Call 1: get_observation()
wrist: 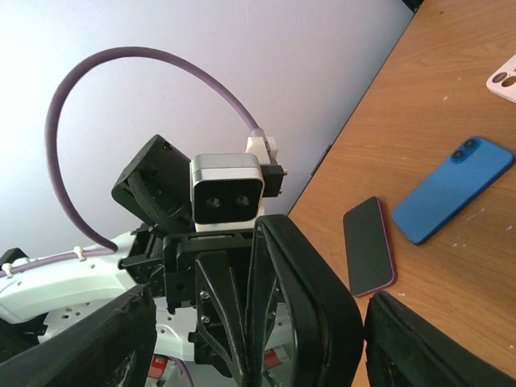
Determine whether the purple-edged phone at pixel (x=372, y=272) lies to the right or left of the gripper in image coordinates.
right
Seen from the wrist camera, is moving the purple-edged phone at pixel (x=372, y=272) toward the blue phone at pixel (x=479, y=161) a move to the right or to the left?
right
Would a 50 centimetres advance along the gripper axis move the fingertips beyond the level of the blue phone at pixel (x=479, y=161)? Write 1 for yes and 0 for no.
1
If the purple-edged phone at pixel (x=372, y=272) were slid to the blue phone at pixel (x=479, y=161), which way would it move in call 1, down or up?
up
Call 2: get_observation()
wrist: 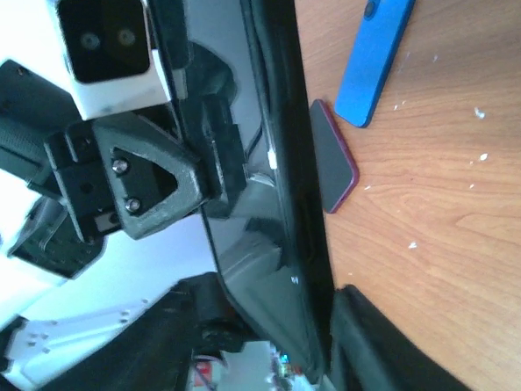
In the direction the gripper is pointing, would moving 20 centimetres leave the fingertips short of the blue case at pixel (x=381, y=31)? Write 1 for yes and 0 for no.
1
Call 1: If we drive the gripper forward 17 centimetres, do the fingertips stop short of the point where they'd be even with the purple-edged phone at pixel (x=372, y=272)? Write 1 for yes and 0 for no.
1
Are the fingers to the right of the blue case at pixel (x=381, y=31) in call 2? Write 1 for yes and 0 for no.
0
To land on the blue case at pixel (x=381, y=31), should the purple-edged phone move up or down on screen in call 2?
up
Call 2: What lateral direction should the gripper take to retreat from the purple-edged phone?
left
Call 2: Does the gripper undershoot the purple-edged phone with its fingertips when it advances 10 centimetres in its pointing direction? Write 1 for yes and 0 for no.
1
